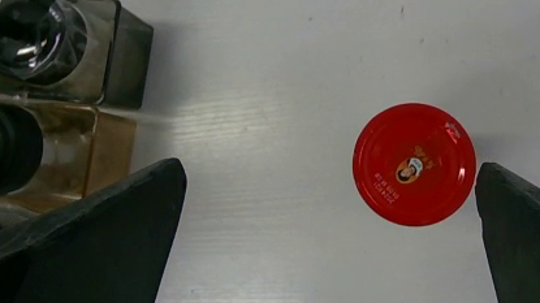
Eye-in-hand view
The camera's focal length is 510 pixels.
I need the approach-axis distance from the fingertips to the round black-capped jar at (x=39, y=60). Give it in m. 0.148 metres more.
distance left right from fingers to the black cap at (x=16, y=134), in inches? It comes to 8.1 inches to the left.
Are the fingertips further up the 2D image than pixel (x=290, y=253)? Yes.
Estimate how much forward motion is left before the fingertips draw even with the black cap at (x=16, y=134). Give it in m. Something like 0.111 metres.
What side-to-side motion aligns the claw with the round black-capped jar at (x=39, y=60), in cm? Close to 19.1 centimetres to the left.
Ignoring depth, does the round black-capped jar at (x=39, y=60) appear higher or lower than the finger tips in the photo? In the photo, the round black-capped jar at (x=39, y=60) appears higher than the finger tips.
